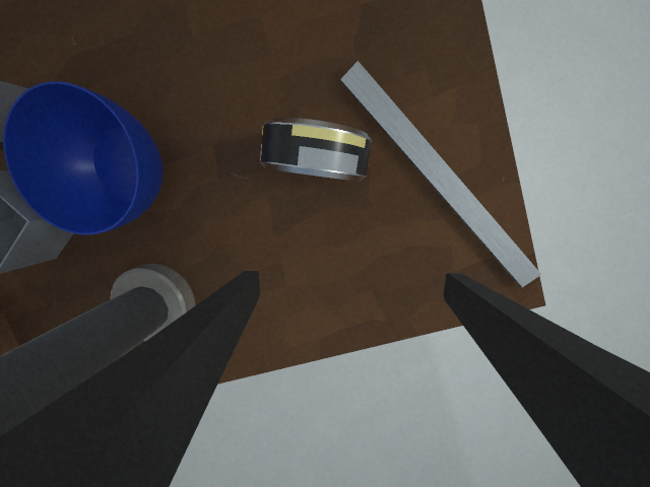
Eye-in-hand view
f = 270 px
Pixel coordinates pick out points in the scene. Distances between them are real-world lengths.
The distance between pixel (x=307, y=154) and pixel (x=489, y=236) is 18 cm.
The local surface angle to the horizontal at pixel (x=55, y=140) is 67 degrees.
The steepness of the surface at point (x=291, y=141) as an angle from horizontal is 14 degrees.
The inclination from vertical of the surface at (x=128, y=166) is 90 degrees.
